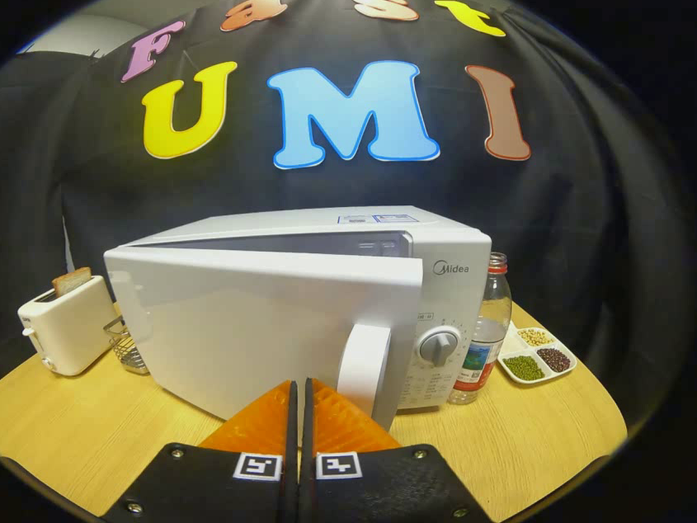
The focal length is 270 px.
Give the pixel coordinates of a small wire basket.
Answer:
[127, 350]

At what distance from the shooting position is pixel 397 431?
0.252m

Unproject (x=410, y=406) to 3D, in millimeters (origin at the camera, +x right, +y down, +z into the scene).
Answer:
(81, 193, 272)

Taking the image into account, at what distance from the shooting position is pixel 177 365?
0.713 feet

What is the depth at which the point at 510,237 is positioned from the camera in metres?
0.548

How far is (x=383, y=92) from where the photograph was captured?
18.25 inches

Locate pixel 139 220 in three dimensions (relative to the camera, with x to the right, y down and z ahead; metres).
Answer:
(-0.555, -0.139, 0.565)

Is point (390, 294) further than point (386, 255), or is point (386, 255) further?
point (386, 255)

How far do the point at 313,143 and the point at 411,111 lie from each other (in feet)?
0.737

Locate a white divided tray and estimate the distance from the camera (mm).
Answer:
[520,348], 376 mm

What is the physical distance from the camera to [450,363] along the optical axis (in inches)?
9.68

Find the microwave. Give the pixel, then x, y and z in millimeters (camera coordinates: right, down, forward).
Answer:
(299, 315), at (-27, 35, 146)

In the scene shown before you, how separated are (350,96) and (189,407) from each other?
69.7 centimetres

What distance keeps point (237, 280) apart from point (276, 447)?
0.110m

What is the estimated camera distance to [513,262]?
56.6 centimetres

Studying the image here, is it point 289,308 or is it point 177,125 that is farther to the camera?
point 177,125

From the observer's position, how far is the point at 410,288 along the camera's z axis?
128 mm

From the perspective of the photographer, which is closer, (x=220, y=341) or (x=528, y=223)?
(x=220, y=341)

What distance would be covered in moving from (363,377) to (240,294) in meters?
0.091

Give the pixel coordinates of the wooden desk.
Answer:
(101, 439)

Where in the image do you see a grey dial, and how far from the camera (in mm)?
[439,345], 228 mm

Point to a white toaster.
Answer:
[66,325]

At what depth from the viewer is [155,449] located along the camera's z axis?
17.3 centimetres
